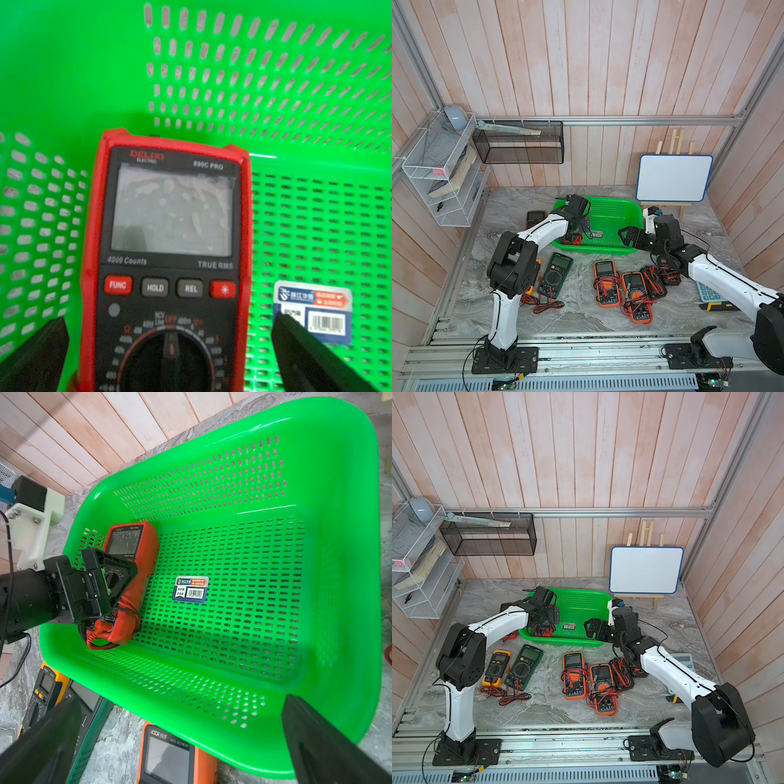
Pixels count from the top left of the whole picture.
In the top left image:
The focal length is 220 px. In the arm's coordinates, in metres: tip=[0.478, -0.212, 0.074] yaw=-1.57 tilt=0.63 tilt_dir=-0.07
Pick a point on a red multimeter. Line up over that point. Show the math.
Red multimeter: pixel (166, 210)
Where the gripper would land: (169, 324)
Error right in the image: about -0.001 m
Error up in the image: about 0.046 m
Image right, in the arm's axes = (cos(yaw), sin(yaw)) = (cos(-1.57), sin(-1.57)) = (0.001, -1.000)
Image up, in the arm's axes = (-sin(yaw), cos(yaw)) = (1.000, 0.001)
Move = error right * image right + error up * image up = -0.001 * (0.001, -1.000) + 0.046 * (1.000, 0.001) = (0.046, 0.001) m
Goal = tip + move = (0.478, -0.212) + (0.046, 0.001) = (0.524, -0.211) m
Distance to move = sqrt(0.046^2 + 0.001^2) = 0.046 m
Lined up before moving (within 0.02 m)? 0.046 >= 0.02, so no
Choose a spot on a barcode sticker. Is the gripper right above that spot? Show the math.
Barcode sticker: pixel (313, 315)
Where the gripper would land: (169, 324)
Error right in the image: about 0.098 m
Error up in the image: about -0.014 m (as if seen from straight overhead; perspective puts the point's pixel above the landing spot)
Image right, in the arm's axes = (cos(yaw), sin(yaw)) = (cos(-1.57), sin(-1.57)) = (0.001, -1.000)
Image up, in the arm's axes = (-sin(yaw), cos(yaw)) = (1.000, 0.001)
Move = error right * image right + error up * image up = 0.098 * (0.001, -1.000) + (-0.014) * (1.000, 0.001) = (-0.014, -0.098) m
Goal = tip + move = (0.478, -0.212) + (-0.014, -0.098) = (0.464, -0.310) m
Distance to move = sqrt((-0.014)^2 + (-0.098)^2) = 0.099 m
Lined up (within 0.02 m)? 0.099 >= 0.02, so no
